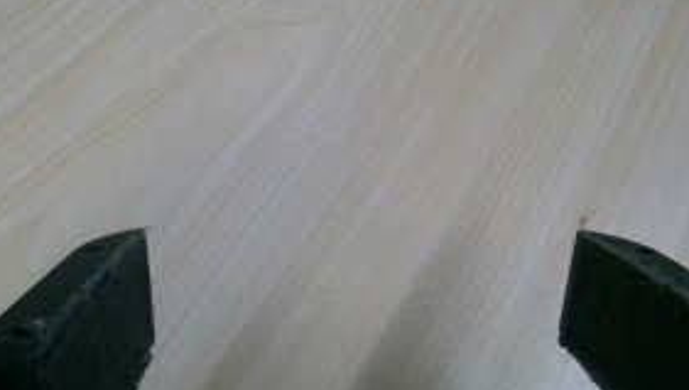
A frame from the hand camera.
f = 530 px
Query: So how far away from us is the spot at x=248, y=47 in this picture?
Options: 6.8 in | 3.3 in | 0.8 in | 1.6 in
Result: 6.8 in
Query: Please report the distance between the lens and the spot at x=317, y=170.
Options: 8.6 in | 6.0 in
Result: 6.0 in
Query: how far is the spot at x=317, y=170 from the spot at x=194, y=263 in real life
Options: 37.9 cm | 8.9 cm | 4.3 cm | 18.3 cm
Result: 4.3 cm
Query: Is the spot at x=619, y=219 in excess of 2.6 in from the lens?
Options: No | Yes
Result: Yes
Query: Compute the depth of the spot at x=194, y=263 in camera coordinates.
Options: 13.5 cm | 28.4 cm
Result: 13.5 cm
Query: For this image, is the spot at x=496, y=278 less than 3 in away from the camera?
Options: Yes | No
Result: No
